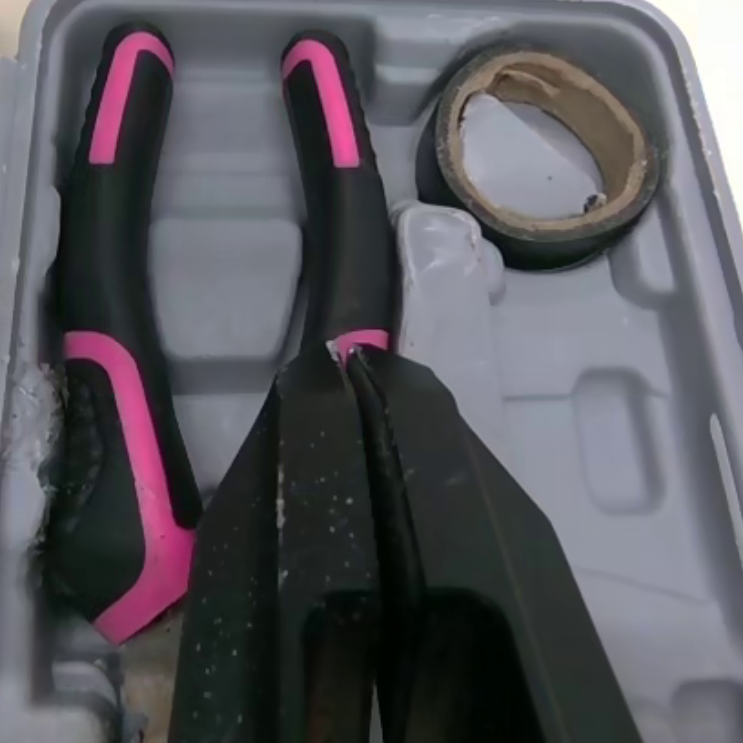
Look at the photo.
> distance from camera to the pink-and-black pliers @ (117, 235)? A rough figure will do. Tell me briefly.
Roughly 109 mm from the viewpoint.
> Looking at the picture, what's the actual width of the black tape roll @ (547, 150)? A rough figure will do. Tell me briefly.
About 39 mm.
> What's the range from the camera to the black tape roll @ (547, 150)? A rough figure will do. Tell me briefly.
Approximately 132 mm.
